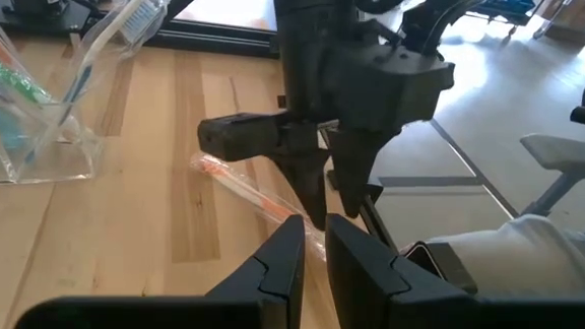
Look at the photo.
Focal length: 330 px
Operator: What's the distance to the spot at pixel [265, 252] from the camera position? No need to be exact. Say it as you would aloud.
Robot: eight centimetres
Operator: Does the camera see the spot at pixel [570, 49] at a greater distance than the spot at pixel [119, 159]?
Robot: yes
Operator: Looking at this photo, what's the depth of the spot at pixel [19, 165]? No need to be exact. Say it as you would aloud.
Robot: twenty-seven centimetres
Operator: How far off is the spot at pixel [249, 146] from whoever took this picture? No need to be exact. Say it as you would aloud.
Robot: nineteen centimetres
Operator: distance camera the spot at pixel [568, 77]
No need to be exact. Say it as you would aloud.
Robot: three hundred eighty-four centimetres
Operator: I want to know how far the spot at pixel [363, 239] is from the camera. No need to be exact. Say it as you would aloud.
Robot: eight centimetres
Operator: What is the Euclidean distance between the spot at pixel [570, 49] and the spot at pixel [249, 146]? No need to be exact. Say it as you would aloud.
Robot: six hundred forty-three centimetres
